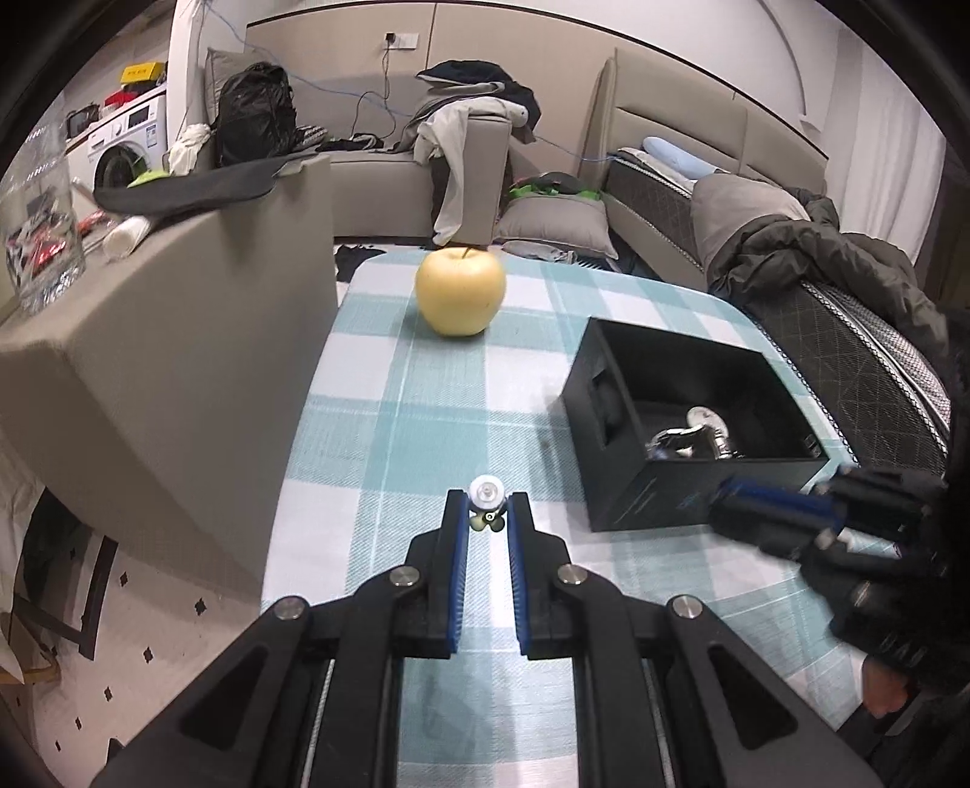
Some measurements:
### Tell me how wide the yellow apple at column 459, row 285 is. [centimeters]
7.0

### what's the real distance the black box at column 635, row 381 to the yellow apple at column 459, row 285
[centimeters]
15.0

